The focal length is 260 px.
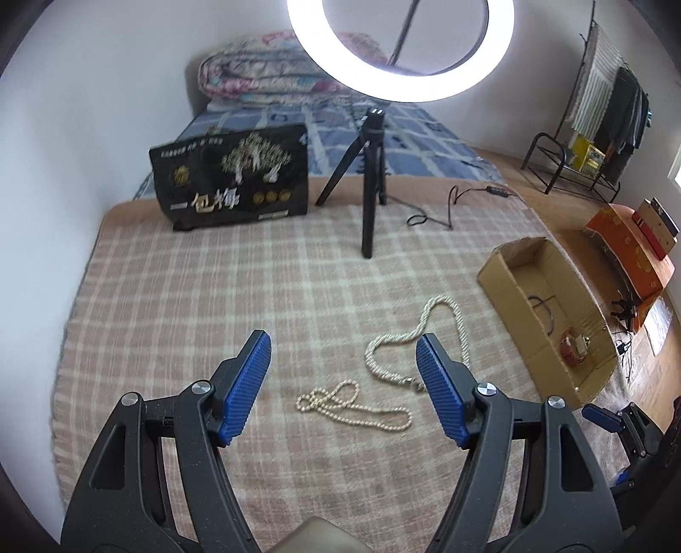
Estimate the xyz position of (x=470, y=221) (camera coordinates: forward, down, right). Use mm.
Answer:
(460, -90, 251)

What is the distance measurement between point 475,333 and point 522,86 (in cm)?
207.4

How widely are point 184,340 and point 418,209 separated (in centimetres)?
42.6

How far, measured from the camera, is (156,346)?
9.66 inches

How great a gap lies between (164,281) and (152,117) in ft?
1.77

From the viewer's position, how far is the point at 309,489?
0.586ft

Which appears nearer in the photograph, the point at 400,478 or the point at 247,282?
the point at 400,478

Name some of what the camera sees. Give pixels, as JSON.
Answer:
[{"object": "thick twisted pearl necklace", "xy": [443, 332]}]

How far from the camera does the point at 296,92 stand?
2.758ft

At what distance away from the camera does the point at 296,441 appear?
211 mm

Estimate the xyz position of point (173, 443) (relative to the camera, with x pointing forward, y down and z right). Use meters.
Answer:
(0.181, 0.180, -0.172)

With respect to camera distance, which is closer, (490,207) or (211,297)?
(211,297)

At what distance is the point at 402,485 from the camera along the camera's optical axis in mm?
186

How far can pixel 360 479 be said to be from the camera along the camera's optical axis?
190mm

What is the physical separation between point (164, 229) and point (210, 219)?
9.5cm

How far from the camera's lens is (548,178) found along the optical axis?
63.13 inches

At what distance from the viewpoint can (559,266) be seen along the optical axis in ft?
1.12

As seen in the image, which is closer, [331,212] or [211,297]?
[211,297]
